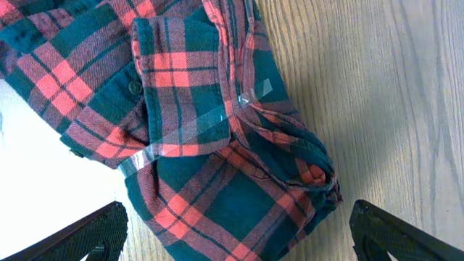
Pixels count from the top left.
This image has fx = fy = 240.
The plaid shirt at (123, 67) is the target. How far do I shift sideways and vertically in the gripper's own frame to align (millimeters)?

left by 82, then up by 37

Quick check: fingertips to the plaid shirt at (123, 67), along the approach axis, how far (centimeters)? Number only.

11.0

